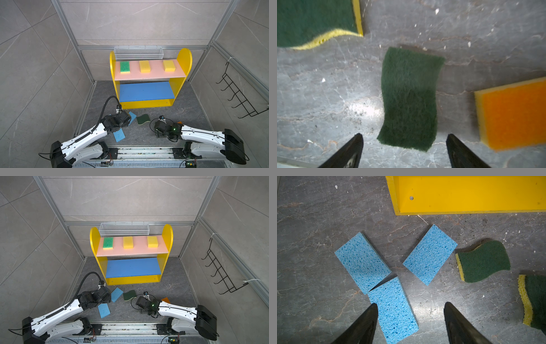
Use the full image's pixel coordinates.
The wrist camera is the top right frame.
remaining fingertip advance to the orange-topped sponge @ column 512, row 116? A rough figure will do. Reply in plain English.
The axial distance from the jaws to the orange-topped sponge @ column 512, row 116 is 1 inch.
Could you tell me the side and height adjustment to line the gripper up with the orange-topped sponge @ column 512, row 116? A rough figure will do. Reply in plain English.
Before approaching the orange-topped sponge @ column 512, row 116, the arm must first move 5 inches right and 0 inches up.
